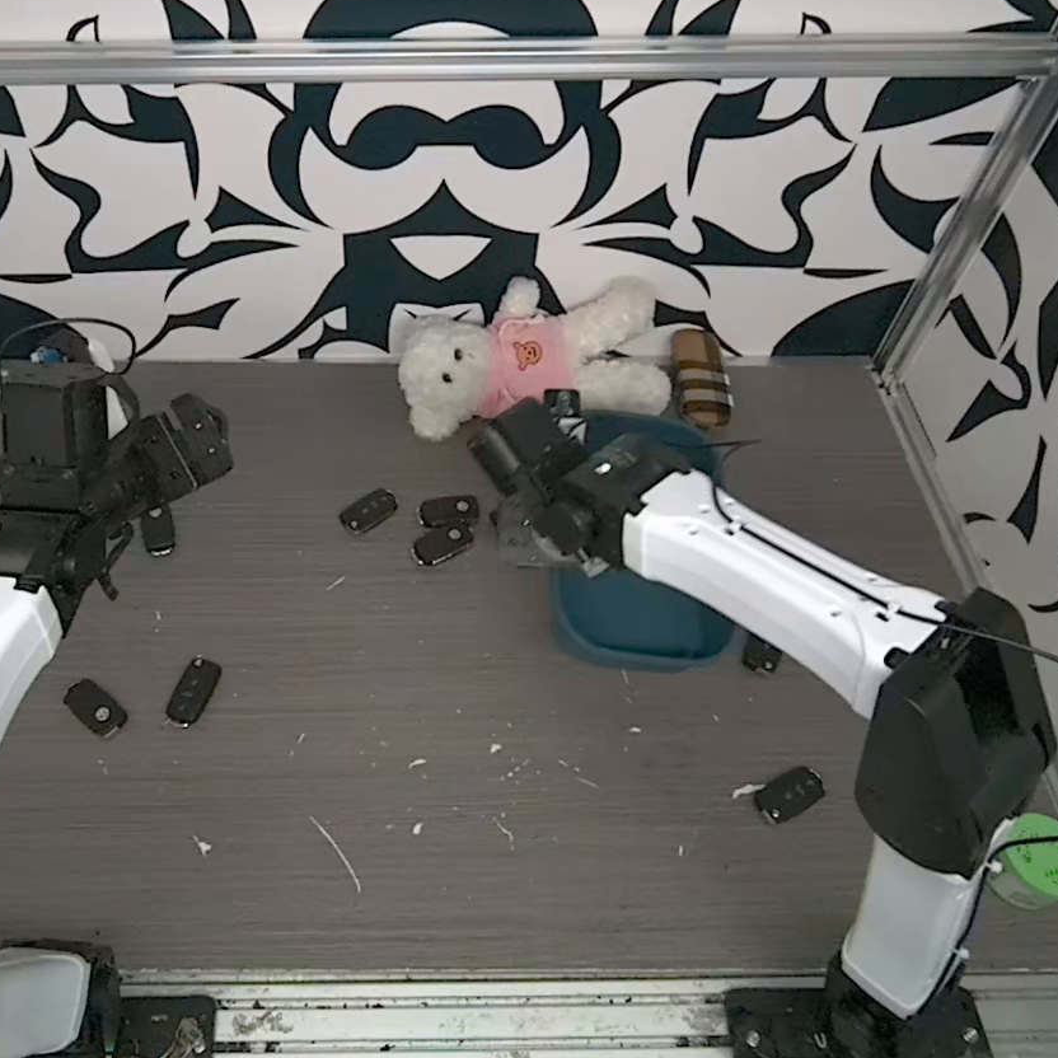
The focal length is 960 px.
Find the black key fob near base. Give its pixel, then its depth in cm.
(783, 801), 86.6 cm
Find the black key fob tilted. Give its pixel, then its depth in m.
(365, 511), 1.062 m
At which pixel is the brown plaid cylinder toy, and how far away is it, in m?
(705, 389), 1.164 m
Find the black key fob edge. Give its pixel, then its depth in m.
(434, 513), 1.065 m
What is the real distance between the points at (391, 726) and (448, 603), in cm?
15.3
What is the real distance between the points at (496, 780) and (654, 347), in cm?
61.1
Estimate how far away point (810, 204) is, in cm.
109.2
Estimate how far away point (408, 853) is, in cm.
85.6
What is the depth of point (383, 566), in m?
1.041
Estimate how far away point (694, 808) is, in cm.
87.8
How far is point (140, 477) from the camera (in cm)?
69.3
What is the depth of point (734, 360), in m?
1.266
